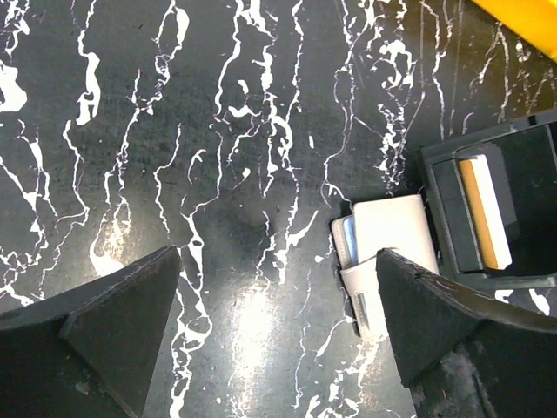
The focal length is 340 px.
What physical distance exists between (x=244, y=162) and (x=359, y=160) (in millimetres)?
98

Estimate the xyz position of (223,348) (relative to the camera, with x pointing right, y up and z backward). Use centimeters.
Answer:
(-4.3, -10.5, -26.0)

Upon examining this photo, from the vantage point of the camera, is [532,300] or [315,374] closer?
[315,374]

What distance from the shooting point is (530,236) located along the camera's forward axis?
1.059 feet

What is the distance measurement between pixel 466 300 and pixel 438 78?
0.915ft

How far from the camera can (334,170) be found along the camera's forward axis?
283 millimetres

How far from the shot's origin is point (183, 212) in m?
0.255

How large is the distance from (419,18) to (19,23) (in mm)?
317

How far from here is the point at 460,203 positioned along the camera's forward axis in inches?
10.25

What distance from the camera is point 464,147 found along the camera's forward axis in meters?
0.251

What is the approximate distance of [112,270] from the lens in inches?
9.55

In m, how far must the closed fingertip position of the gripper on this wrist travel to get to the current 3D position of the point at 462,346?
0.085

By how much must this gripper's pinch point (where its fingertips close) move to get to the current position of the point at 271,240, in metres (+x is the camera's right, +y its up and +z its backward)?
(-0.004, -0.003, -0.120)

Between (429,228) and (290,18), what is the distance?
21.5 centimetres

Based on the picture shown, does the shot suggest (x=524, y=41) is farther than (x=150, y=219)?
Yes

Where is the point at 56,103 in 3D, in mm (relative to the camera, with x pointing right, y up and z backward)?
(-157, 77, -236)

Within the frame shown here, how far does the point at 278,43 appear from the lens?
0.898ft

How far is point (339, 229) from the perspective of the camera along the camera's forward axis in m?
0.272

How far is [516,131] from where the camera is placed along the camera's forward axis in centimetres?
23.0

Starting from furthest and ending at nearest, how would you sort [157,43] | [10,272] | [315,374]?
[315,374]
[157,43]
[10,272]

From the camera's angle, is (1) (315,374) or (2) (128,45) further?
(1) (315,374)

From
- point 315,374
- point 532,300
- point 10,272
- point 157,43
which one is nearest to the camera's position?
point 10,272

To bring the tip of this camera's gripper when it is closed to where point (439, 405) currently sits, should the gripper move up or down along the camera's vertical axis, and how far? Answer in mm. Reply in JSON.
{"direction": "down", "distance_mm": 32}

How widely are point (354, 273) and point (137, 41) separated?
0.788 ft

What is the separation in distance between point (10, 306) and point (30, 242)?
44 mm

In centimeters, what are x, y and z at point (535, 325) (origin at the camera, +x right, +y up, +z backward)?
(5.4, -2.4, -7.0)

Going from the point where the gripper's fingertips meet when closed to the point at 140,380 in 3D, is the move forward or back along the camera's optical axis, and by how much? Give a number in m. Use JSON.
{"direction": "back", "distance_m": 0.039}
